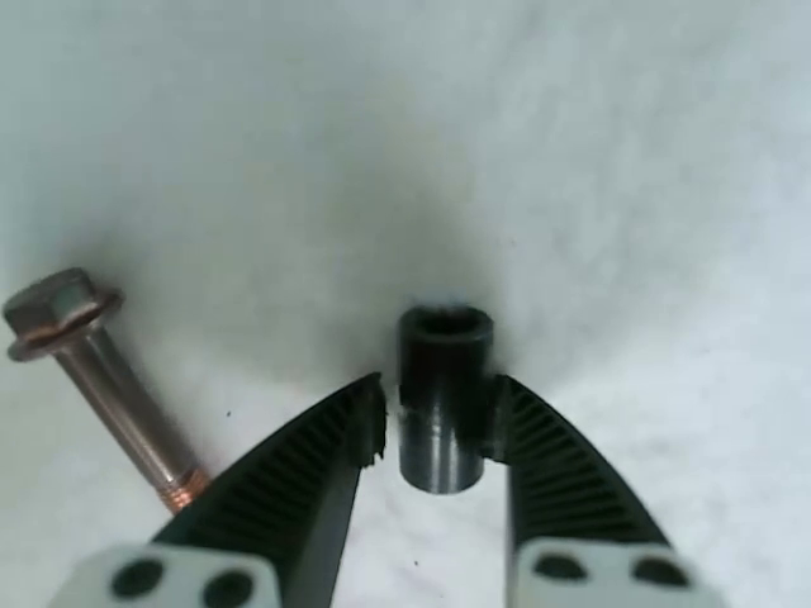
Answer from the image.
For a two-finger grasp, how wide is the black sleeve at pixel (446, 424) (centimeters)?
About 1.6 cm.
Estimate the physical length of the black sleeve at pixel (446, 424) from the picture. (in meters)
About 0.037 m.
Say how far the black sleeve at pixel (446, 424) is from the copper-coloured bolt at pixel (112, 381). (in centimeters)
About 6.3 cm.
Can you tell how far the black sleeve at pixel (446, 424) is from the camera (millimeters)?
About 109 mm.
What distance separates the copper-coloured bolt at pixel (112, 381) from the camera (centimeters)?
About 10.8 cm.
